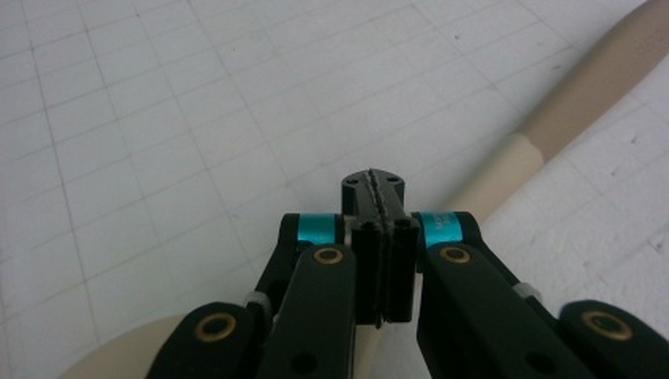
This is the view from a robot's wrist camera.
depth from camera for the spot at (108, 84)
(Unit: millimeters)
About 144 mm.
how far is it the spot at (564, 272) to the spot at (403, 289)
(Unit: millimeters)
About 68 mm.
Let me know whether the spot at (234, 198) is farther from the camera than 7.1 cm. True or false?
True.
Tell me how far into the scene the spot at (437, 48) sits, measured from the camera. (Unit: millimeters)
About 154 mm.
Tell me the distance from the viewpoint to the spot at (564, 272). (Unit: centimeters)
About 11.0 cm.
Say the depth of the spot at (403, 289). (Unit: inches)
About 3.0 in.
